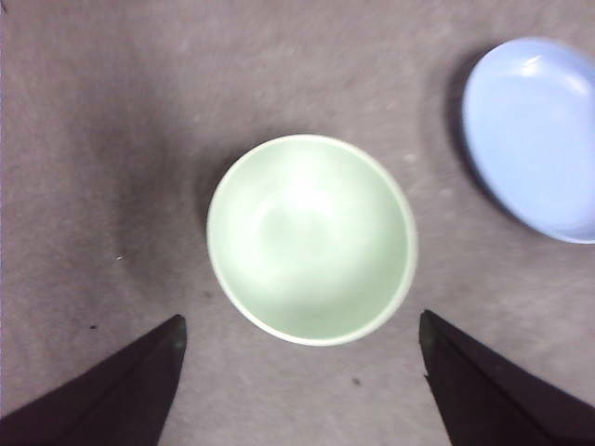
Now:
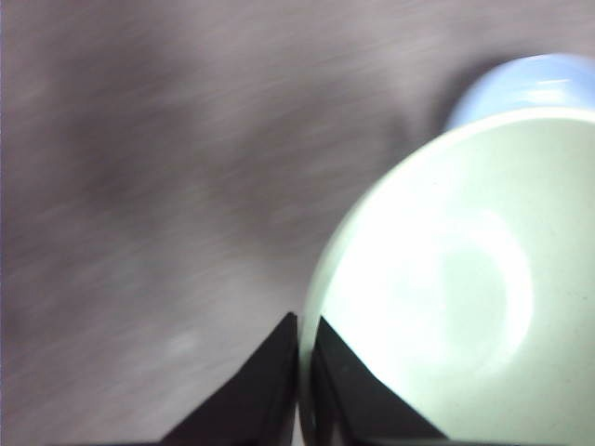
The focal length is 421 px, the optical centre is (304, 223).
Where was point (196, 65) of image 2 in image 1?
[291, 35]
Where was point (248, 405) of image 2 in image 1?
on the gripper
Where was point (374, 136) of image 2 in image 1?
[413, 89]
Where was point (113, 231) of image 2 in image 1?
[237, 135]
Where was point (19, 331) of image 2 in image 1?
[177, 191]
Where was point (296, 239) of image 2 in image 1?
hidden
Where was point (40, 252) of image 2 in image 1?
[192, 143]
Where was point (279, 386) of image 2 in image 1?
on the gripper
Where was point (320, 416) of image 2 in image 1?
on the gripper
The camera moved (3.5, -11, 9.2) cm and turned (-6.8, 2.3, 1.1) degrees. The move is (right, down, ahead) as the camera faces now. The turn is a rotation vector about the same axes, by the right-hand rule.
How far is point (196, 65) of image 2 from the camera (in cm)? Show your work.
Same point in image 1: (291, 35)
Lens distortion: small
Corrected for the turn = (291, 35) rotated by (6.8, -2.3, -1.1) degrees = (268, -29)
Disparity in y = -29 − 65 = -94 px
Pixels from centre = -29 − 223 = -252 px
Depth = (focal length × move down − pixels from centre × move ahead) ÷ disparity = (421 × (-11) − (-252) × 9.2) ÷ (-94) = (-4631 − (-2318.4)) ÷ (-94) = -2312.6 ÷ (-94) = 24.6 cm
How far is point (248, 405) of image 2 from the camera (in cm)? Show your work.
Same point in image 1: it moves with the camera, so can't triangulate
Estimated depth ≈ 7.6 cm
